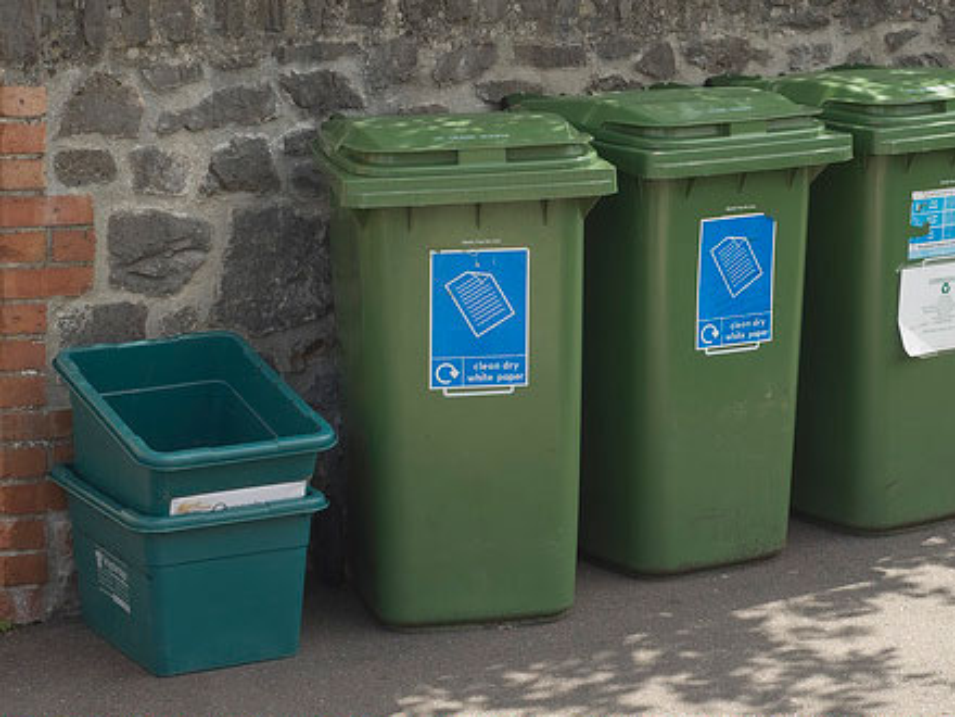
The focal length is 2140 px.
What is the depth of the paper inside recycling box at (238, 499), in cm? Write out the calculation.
Opposite edges: (169, 508), (307, 488)
Real span ~ 37.7 cm
Apparent span = sqrt((307 - 169)**2 + (508 - 488)**2) = 139 px
Distance from the camera = focal length * real span / apparent span = 2140 * 37.7 / 139 = 580.4 cm
